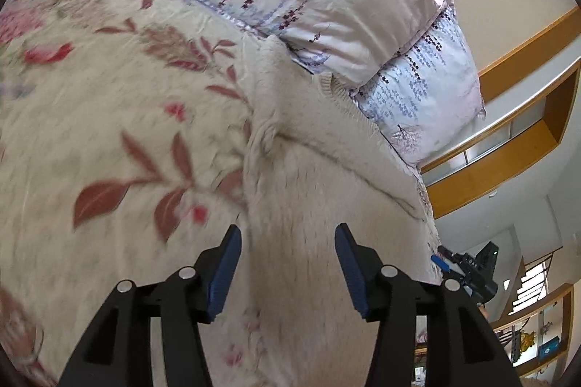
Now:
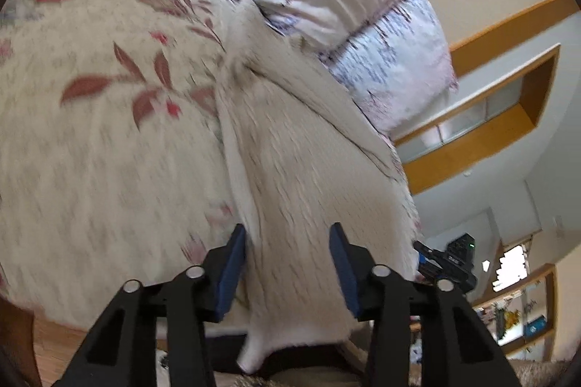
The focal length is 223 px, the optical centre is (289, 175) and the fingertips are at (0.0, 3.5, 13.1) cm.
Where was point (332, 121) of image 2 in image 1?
[364, 175]
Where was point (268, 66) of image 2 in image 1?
[299, 126]
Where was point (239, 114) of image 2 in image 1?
[270, 205]
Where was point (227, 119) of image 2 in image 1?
[257, 218]
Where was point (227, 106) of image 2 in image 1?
[258, 200]
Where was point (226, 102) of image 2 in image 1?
[256, 195]
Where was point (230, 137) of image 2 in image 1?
[262, 241]
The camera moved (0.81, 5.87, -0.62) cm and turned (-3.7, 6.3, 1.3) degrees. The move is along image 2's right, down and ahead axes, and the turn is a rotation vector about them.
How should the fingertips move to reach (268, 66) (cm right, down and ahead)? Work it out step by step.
In image 1: (299, 126)
Lens distortion: too large to triangulate
Depth by eye ≈ 24.4 cm
Right of the camera ≈ -2.5 cm
Down from the camera ≈ -13.2 cm
Offset = (right, down, depth) - fingertips = (-2.5, -13.2, 24.4) - (0.0, 3.5, 13.1) = (-2.5, -16.7, 11.3) cm
Would the fingertips close on that exact spot? no
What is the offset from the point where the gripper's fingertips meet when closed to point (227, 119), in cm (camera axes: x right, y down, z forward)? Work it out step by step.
In image 1: (257, 218)
Lens distortion: small
Without the rotation = (257, 218) rotated by (3.7, -6.3, -1.3) degrees = (233, 205)
Parallax in y = 205 - 119 = 86 px
Pixels from centre = 205 - 175 = 30 px
Depth = (focal length · move down - pixels from centre · move ahead) / parallax = (223 · 5.87 - 30 · (-0.62)) / 86 = (1309.01 - (-18.6)) / 86 = 1327.61 / 86 = 15.4 cm
Right of the camera ≈ -4.6 cm
Down from the camera ≈ -4.2 cm
Offset = (right, down, depth) - fingertips = (-4.6, -4.2, 15.4) - (0.0, 3.5, 13.1) = (-4.6, -7.7, 2.3) cm
Would the fingertips close on that exact spot? no
